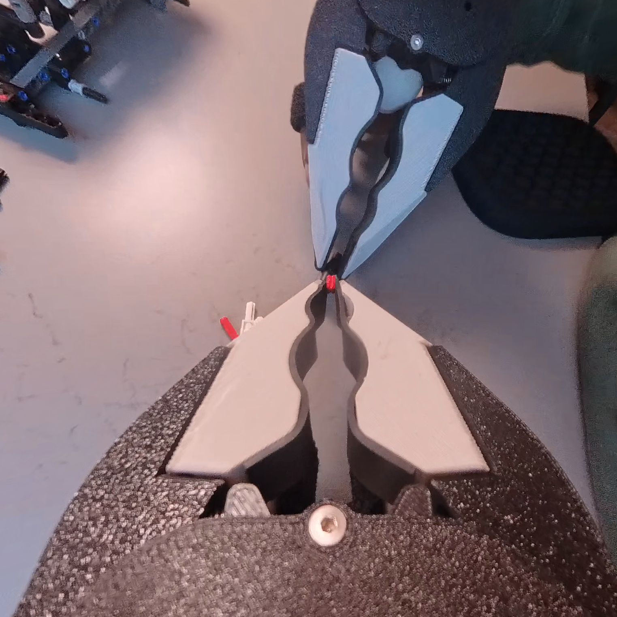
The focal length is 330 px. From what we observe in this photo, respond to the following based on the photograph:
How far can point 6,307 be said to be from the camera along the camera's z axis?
0.566 ft

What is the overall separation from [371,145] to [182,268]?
172mm

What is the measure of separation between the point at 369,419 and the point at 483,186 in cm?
23.9

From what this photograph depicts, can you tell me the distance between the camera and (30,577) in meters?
0.132

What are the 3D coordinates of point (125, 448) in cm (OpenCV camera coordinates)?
(-3.7, 2.9, 7.0)

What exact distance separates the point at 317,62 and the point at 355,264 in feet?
0.310

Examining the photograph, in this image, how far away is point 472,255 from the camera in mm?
236

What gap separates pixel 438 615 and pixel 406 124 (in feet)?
0.579

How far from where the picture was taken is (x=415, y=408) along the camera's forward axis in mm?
75

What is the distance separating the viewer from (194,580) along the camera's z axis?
46 millimetres

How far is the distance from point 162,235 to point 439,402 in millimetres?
183

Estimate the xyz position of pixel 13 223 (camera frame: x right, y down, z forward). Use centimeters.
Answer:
(-15.5, -4.4, 19.0)

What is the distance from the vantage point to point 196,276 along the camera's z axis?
195 millimetres

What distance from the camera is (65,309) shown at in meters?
0.177

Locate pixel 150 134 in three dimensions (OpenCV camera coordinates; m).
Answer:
(-0.101, -0.113, 0.229)

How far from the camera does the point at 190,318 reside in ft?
0.607

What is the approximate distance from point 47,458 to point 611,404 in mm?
305

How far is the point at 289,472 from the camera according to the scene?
0.070 meters
